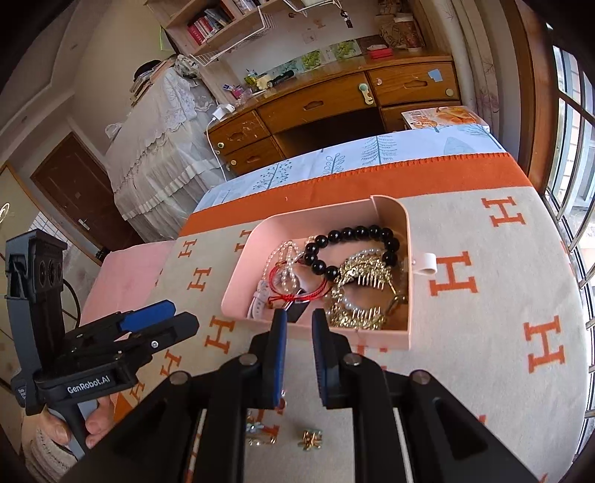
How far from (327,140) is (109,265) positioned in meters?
1.678

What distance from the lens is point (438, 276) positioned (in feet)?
0.592

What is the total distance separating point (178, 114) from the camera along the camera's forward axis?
975mm

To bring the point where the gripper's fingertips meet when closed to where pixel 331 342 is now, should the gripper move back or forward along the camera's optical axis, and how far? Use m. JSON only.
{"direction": "back", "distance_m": 0.038}

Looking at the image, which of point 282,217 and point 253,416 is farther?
point 282,217

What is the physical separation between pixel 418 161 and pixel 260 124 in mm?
852

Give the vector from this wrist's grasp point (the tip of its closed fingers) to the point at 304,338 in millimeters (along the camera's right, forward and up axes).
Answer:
(4, 74, -41)

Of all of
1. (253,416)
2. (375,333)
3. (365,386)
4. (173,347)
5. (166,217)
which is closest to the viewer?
(365,386)

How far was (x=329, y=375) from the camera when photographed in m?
0.073

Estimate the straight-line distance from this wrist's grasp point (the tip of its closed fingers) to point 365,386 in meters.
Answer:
0.069

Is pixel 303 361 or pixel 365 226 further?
pixel 365 226

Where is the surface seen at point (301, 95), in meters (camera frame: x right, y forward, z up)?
(0.010, 0.744, 0.641)

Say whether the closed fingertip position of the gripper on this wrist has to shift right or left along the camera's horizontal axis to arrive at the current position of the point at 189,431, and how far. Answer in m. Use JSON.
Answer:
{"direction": "left", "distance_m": 0.034}

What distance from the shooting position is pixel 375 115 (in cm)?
79.7

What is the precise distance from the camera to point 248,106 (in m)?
0.863

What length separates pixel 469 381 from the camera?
117 millimetres

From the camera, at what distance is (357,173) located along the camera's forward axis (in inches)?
12.46

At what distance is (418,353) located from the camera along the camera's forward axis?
0.501ft

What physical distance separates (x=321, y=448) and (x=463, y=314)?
0.163 meters

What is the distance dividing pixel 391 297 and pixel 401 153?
0.243m

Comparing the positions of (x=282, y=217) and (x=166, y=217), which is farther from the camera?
(x=166, y=217)

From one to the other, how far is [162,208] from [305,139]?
1.148 metres

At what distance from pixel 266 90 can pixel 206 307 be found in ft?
4.059

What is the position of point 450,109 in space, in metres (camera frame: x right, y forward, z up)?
(0.481, 0.487, 0.467)

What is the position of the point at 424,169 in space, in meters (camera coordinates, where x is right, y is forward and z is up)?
(0.171, 0.261, 0.117)

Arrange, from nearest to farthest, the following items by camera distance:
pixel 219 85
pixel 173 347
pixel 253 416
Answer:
pixel 253 416 < pixel 173 347 < pixel 219 85

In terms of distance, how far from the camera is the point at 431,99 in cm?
58.3
